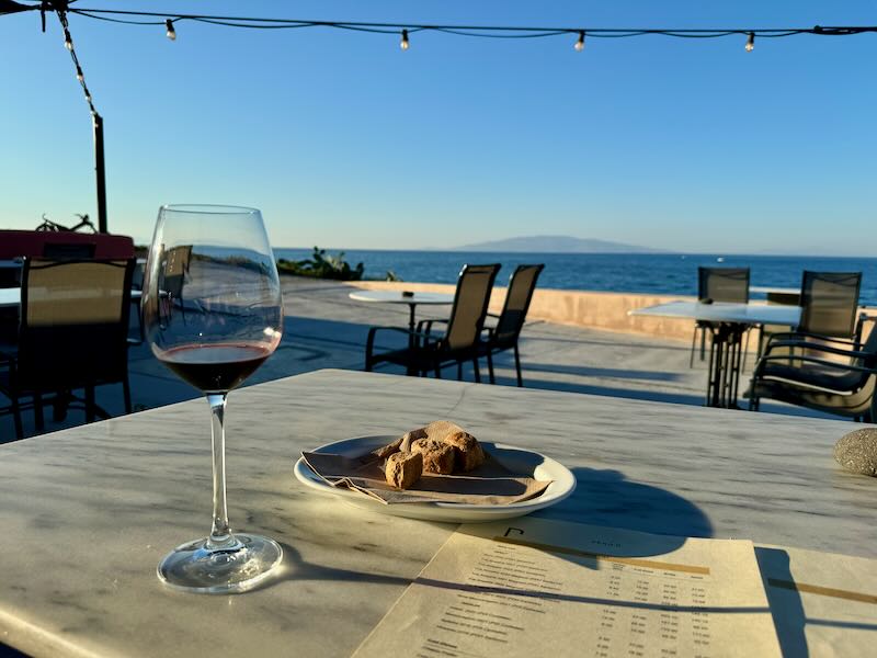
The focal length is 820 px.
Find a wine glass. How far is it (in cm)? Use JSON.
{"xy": [214, 360], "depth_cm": 48.7}
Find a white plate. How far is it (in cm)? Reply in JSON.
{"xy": [448, 509], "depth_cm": 49.0}
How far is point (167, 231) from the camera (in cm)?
48.6
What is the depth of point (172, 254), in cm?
48.7
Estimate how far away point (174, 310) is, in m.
0.488
